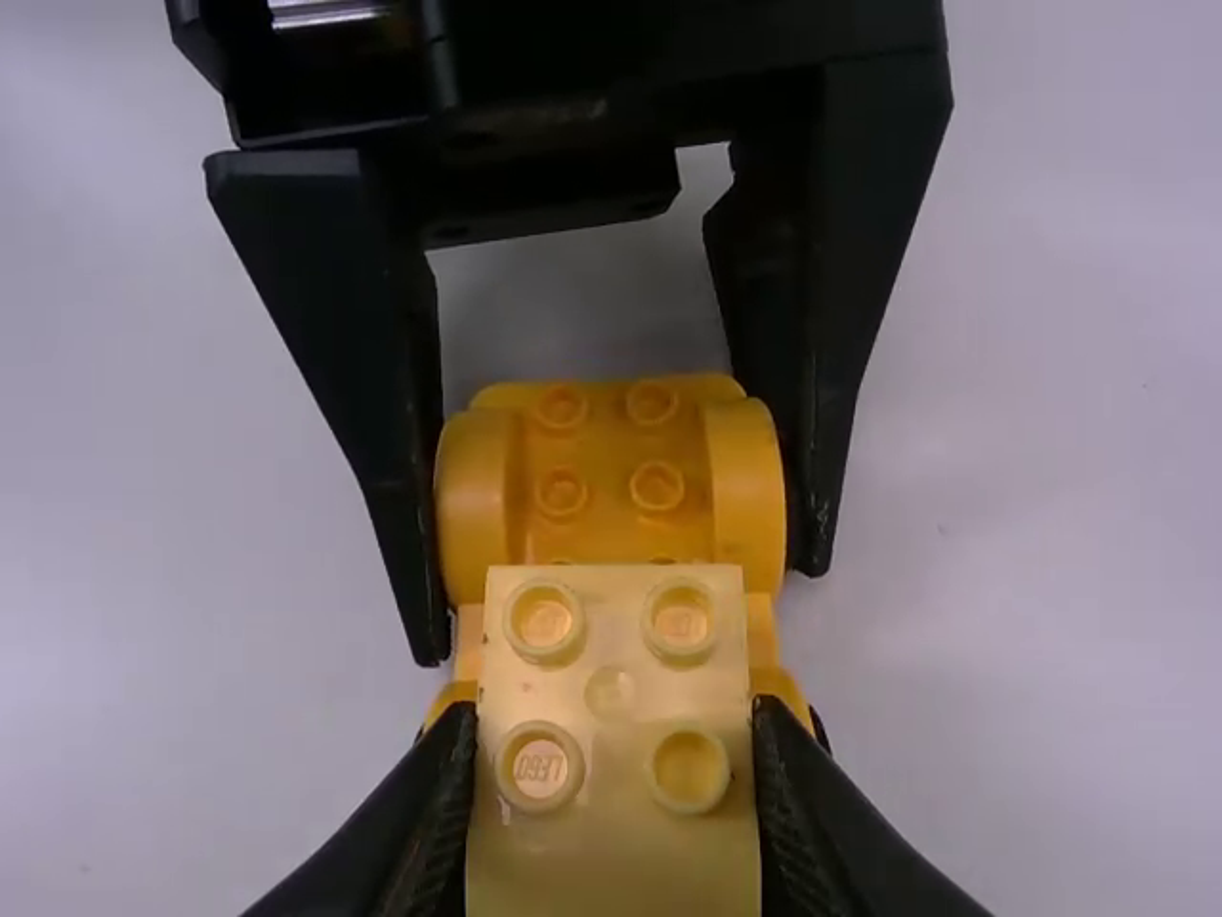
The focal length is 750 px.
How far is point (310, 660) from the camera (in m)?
0.139
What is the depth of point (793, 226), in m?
0.112
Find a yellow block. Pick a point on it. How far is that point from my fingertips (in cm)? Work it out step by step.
Where the fingertips would meet: pixel (618, 741), depth ≈ 9.5 cm
Yellow block: pixel (613, 810), depth ≈ 8.3 cm
Forward = object depth - fingertip depth = 8.3 - 9.5 = -1.2 cm
Right of the fingertips ≈ -0.1 cm
Down from the fingertips ≈ 0.3 cm
Total distance = √(forward² + right² + down²) = √((-1.2)² + (-0.1)² + 0.3²) = 1.2 cm
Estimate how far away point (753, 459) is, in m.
0.116
